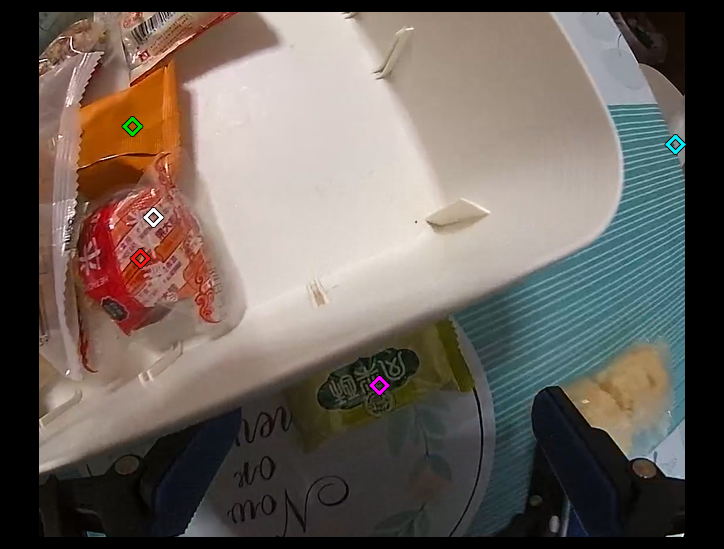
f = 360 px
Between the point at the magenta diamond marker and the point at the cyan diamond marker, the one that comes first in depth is the point at the magenta diamond marker.
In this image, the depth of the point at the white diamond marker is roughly 101 mm.
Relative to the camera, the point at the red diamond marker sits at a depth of 97 mm.
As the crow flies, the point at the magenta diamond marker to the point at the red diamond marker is 91 mm.
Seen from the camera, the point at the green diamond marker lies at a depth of 110 mm.
